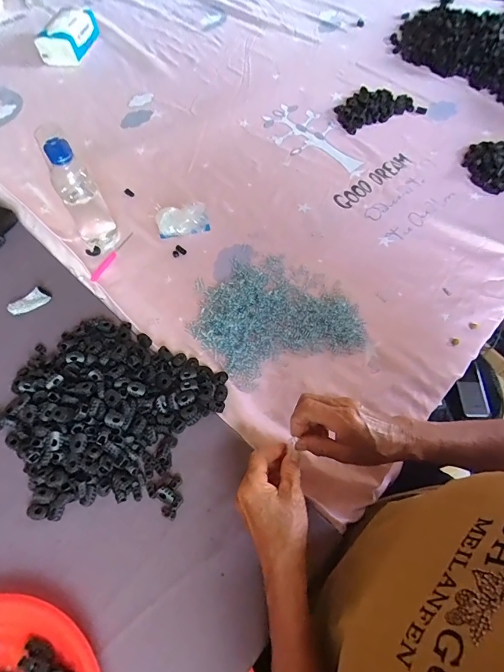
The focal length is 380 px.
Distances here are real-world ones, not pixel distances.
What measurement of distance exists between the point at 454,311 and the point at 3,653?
0.664 meters

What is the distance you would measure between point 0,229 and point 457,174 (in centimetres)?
81.5

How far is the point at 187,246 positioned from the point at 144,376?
0.815ft

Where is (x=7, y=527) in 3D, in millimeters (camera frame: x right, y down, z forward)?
(-271, 212, 416)

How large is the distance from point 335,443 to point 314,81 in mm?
878

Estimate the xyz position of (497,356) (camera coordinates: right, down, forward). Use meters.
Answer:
(0.553, 0.046, 0.847)

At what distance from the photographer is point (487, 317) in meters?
0.560

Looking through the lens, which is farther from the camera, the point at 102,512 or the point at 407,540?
the point at 102,512

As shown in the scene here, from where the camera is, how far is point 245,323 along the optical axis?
535mm

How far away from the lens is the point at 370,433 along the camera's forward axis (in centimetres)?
38.0

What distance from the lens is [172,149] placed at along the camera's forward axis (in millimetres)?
761

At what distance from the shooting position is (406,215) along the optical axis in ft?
2.177

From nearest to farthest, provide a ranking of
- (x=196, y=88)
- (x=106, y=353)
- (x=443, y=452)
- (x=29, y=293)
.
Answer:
(x=443, y=452) < (x=106, y=353) < (x=29, y=293) < (x=196, y=88)

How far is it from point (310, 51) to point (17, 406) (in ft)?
3.235

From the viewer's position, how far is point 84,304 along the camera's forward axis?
56.9 cm

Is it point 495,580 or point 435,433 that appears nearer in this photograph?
point 495,580

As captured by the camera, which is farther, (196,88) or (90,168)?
(196,88)

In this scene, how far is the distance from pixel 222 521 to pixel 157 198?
54.8cm

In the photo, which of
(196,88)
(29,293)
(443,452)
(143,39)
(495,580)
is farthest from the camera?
(143,39)

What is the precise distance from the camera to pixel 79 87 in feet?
2.974

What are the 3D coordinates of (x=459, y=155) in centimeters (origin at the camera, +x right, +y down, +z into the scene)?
(39.8, -34.8, 72.4)

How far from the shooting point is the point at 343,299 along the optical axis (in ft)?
1.869

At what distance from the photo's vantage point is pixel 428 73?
2.842ft
